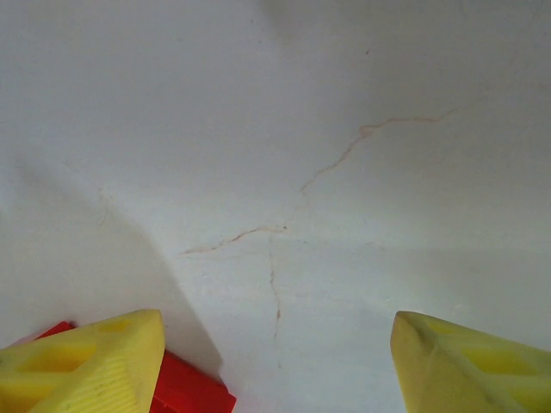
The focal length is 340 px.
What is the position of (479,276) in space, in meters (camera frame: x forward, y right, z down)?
(0.111, 0.068, 0.023)

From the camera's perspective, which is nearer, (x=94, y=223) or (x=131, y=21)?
(x=131, y=21)

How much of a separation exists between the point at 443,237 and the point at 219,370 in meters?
0.10

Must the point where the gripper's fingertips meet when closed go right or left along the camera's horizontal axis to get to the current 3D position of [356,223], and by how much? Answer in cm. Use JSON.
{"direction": "right", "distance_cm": 2.7}

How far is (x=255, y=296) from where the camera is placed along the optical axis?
133 mm

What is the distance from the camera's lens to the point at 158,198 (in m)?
0.13

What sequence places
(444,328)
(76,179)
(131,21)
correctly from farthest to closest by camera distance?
(76,179), (131,21), (444,328)

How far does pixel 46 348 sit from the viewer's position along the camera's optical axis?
70 millimetres

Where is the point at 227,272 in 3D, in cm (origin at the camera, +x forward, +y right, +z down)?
(13.3, -1.8, 2.6)

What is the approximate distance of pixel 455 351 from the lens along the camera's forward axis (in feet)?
0.23

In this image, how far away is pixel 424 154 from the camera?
0.11 meters

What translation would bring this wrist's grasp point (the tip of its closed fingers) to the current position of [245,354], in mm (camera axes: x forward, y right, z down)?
(46, -13, 28)

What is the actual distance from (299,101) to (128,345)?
0.09 metres

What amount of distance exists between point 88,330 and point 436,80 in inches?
4.59

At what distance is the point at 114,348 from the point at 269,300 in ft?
0.23

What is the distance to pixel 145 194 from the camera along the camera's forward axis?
135mm

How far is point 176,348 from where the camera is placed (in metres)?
0.15

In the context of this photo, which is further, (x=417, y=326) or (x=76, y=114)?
(x=76, y=114)

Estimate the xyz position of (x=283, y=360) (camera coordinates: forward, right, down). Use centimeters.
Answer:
(13.6, 0.4, 6.2)

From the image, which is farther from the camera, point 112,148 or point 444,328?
point 112,148

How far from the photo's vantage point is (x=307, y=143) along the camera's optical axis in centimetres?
11.5

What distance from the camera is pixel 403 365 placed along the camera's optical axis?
0.288ft

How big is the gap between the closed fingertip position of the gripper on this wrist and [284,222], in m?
0.04

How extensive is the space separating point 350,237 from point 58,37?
0.13 metres

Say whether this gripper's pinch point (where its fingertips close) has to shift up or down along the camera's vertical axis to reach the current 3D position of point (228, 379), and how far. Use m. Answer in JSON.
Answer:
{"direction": "down", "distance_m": 0.041}

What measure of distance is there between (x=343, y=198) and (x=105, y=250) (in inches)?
4.08

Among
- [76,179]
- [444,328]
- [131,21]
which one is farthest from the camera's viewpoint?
[76,179]
